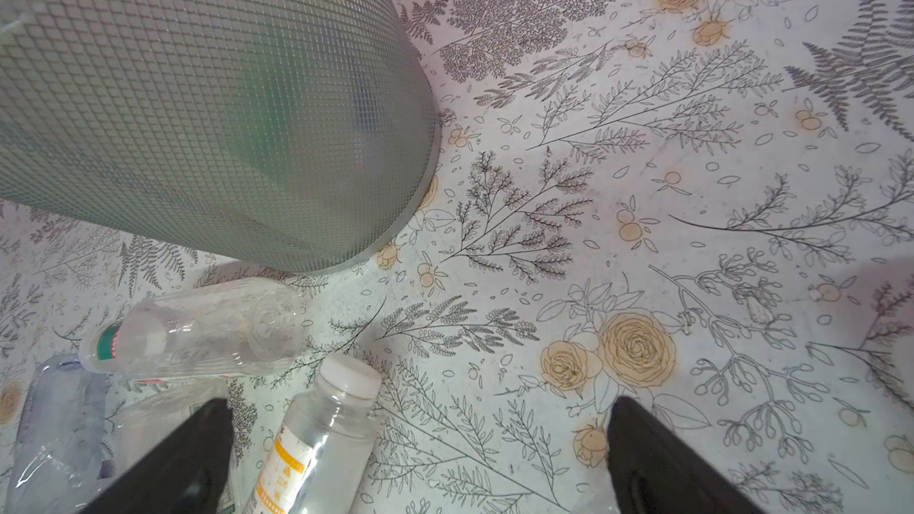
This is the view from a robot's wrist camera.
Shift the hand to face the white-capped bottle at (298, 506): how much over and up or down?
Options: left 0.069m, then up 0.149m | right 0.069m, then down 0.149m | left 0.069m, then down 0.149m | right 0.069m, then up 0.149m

left 0.069m, then down 0.149m

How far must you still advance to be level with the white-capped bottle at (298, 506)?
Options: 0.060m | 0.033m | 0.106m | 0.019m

0.060m

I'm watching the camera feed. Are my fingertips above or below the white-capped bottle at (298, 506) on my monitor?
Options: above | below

above

